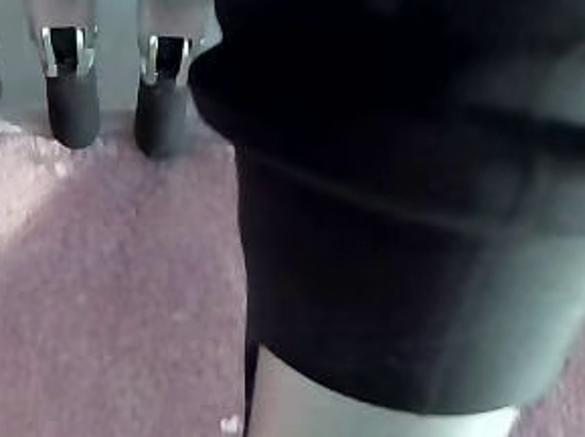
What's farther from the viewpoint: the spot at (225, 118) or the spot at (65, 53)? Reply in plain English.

I'd go with the spot at (65, 53).

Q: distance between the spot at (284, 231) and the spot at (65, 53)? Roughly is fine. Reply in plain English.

Approximately 4 in.

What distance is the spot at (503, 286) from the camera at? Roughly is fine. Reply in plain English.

About 2 in from the camera.

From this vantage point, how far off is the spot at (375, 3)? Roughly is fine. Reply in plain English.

About 2 in.

